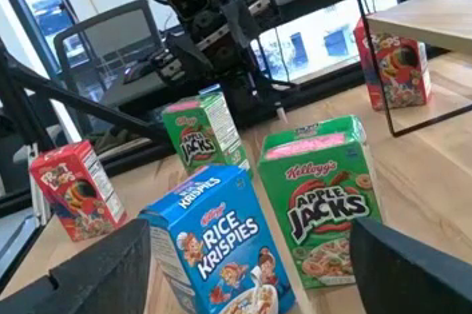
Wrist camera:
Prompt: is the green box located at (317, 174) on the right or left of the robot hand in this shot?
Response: Right.

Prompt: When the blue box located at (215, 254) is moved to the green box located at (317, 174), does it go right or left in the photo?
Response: Right.

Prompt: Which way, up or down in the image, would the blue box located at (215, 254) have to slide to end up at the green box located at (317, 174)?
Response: Up.

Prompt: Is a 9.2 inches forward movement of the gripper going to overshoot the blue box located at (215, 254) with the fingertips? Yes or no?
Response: Yes.

